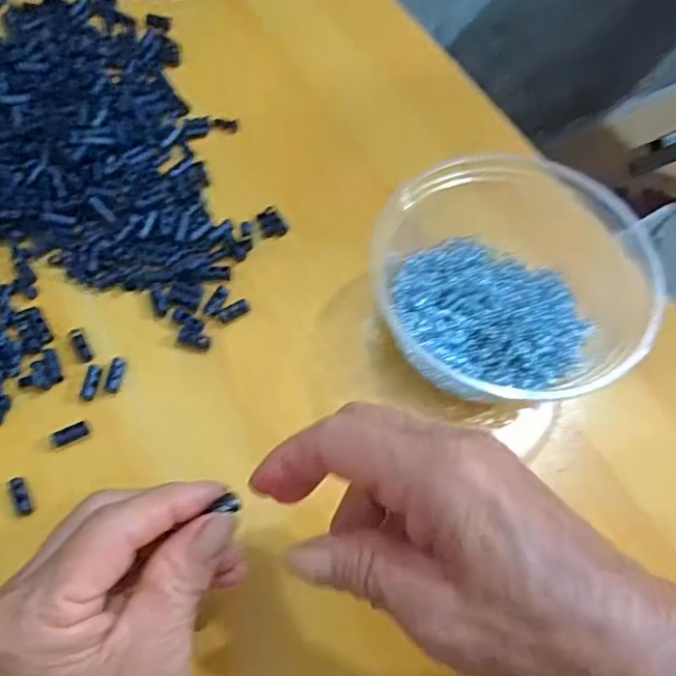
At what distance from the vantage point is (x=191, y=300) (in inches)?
12.86

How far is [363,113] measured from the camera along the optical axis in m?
0.411

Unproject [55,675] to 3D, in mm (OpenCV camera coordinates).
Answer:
(-87, 104, 162)

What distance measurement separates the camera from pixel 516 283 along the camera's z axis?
0.331 m

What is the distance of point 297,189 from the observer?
0.376 meters

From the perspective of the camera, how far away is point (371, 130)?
406mm

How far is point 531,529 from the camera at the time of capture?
16.4cm

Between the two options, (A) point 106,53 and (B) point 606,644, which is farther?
(A) point 106,53

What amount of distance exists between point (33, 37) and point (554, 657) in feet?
1.540

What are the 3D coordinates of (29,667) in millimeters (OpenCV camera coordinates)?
(-95, 101, 161)

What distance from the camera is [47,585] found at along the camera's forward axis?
169 mm

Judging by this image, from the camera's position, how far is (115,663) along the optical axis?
17.3 cm

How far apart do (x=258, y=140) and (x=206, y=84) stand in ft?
0.202

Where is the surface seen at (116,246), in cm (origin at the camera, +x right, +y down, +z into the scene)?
(-12.8, -5.1, 33.4)

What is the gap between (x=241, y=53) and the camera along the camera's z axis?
427 millimetres

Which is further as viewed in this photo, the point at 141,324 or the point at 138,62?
the point at 138,62

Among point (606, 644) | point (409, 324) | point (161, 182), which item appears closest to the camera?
point (606, 644)

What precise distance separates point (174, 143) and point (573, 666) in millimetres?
353

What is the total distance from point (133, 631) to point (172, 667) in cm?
1.8

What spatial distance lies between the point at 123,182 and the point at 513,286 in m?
0.235

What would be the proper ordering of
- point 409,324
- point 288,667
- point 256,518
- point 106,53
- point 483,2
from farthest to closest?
point 483,2, point 106,53, point 409,324, point 256,518, point 288,667

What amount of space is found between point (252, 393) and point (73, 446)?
0.312 ft
